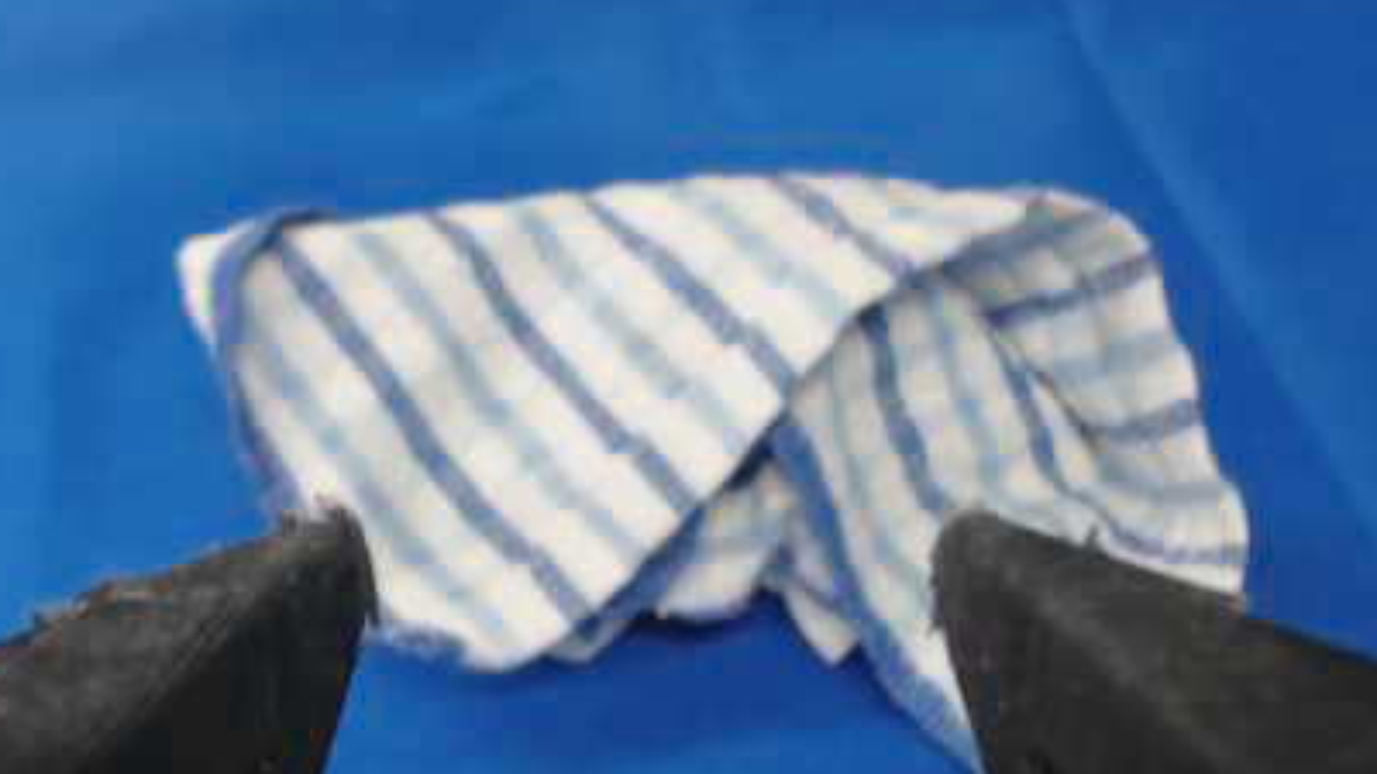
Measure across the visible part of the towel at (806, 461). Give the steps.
Real size ≈ 17.9 cm
Opposite edges: (236, 417), (1239, 495)
Apparent size = √((1239 − 236)² + (495 − 417)²) = 1006 px
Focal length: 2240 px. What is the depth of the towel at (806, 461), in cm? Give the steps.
Depth = focal length × real size ÷ apparent size = 2240 × 17.9 ÷ 1006 = 39.9 cm
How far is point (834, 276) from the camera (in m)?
0.372
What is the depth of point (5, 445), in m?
0.455
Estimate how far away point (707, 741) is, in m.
0.384
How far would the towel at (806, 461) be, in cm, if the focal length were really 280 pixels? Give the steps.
Depth = focal length × real size ÷ apparent size = 280 × 17.9 ÷ 1006 = 5.0 cm
